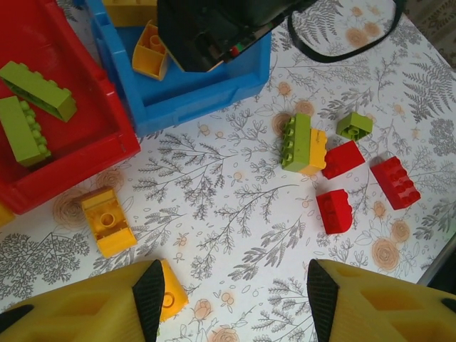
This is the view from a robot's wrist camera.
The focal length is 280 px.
Operator: Would a rule saying the gripper must be to the right of the lime green brick near x=296, y=131, in the camera's view, be satisfied?
Options: yes | no
Robot: no
Operator: If a rail moved the gripper sideways until it reached the lime green brick near x=296, y=131, would it carry the gripper left or right in the camera image?
Options: right | left
Robot: right
Operator: Coming at the lime green lego near x=23, y=131 from the side opposite the gripper: is that from the right or left in the image?
Options: right | left
Robot: left
